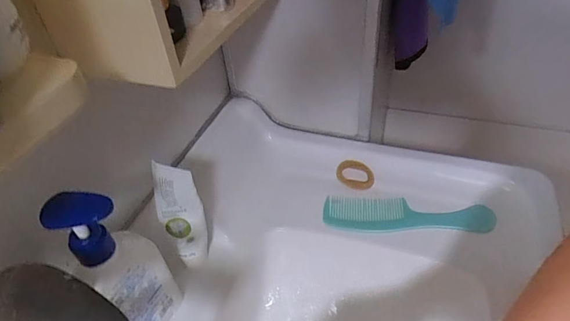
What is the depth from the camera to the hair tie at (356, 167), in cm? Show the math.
Edges: (336, 174), (374, 174)
Actual size parallel to the image plane ≈ 5.7 cm
Size in the image = 374 - 336 = 38 px
Focal length ≈ 390 px
Depth = focal length · actual size / size in the image = 390 · 5.7 / 38 = 58.5 cm
